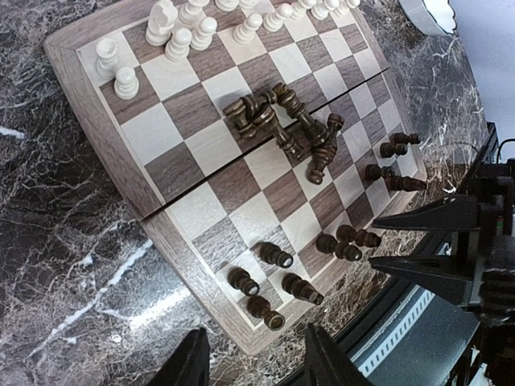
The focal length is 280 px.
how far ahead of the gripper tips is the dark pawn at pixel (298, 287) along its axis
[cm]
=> 8.7 centimeters.
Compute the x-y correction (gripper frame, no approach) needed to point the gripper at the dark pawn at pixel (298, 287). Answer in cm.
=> It's 3.2 centimeters to the right and 5.5 centimeters down in the gripper's frame.
